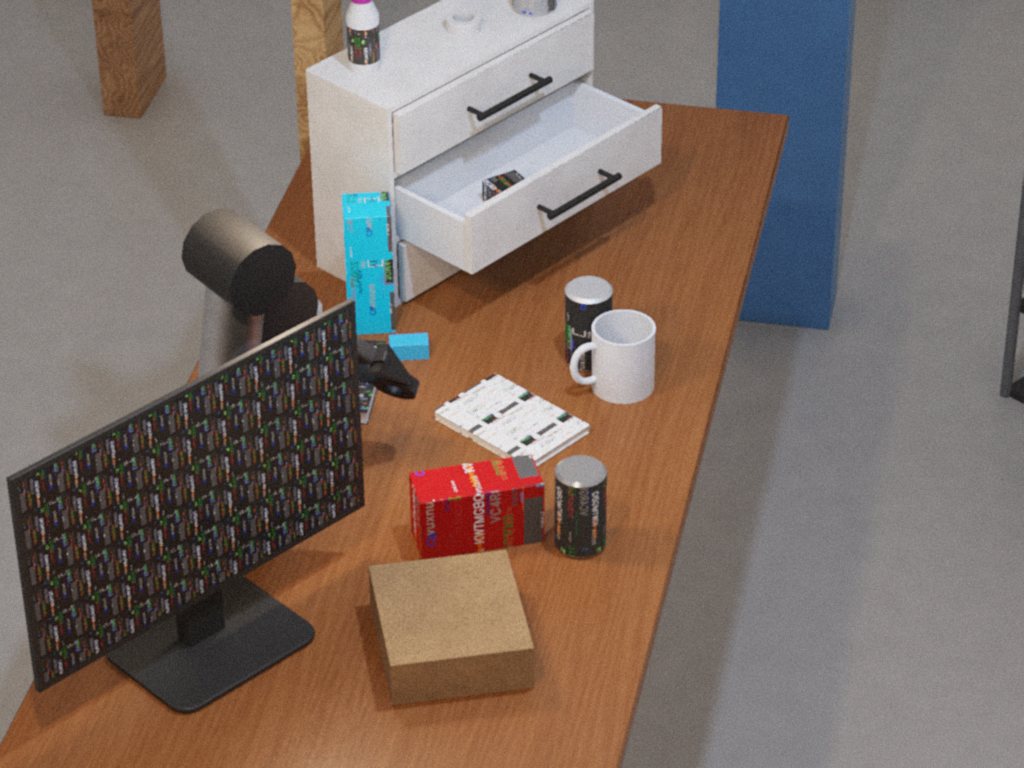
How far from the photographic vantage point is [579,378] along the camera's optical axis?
4.026m

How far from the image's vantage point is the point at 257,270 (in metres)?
3.526

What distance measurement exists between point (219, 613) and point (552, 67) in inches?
42.09

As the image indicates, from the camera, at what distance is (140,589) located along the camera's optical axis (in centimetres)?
348.5

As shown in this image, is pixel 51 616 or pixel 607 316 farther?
pixel 607 316

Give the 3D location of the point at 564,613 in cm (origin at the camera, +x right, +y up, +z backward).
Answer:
(6.6, -28.8, -367.4)

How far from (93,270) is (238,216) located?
246.3 cm

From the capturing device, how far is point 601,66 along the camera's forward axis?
6653 millimetres

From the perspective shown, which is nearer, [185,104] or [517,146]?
[517,146]

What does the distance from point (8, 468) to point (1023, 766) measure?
194.8 cm

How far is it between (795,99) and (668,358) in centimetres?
149.6

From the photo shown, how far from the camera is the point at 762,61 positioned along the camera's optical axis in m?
5.468

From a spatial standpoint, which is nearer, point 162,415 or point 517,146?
point 162,415

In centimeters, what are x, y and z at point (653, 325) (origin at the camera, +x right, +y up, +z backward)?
(19.4, 8.0, -401.8)

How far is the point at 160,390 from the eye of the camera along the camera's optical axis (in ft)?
18.511

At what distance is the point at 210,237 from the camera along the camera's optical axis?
3.546 metres

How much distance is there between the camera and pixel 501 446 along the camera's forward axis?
3938 mm
